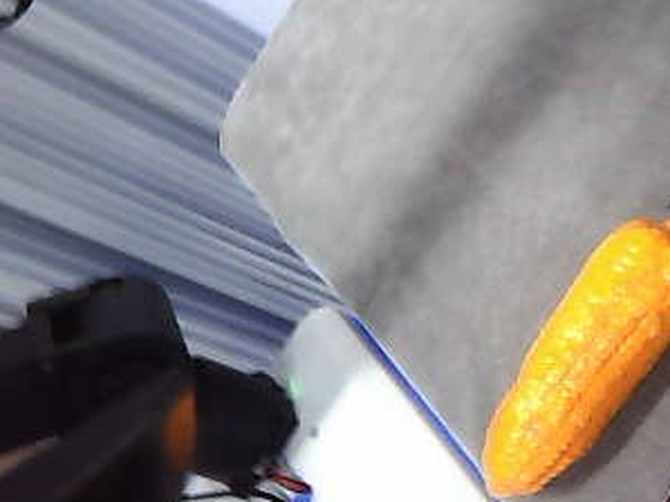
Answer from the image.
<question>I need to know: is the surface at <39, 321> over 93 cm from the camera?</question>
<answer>nope</answer>
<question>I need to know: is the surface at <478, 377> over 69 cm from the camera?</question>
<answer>nope</answer>
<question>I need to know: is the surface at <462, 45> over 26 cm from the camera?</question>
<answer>yep</answer>
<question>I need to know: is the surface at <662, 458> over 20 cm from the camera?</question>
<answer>yep</answer>
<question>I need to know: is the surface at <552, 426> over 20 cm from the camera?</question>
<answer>yep</answer>
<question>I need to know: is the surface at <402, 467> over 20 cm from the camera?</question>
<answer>yep</answer>
